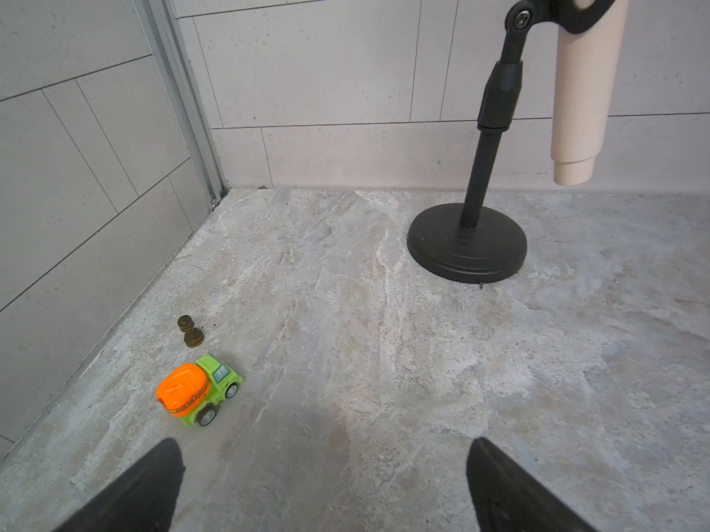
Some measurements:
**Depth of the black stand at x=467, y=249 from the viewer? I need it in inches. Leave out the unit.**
12

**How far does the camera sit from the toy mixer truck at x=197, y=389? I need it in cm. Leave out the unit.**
18

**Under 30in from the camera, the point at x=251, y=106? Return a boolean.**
true

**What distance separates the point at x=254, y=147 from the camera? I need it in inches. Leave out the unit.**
18

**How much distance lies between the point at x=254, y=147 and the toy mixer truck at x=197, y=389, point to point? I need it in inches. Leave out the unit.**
15

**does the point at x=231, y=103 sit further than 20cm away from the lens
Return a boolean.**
true

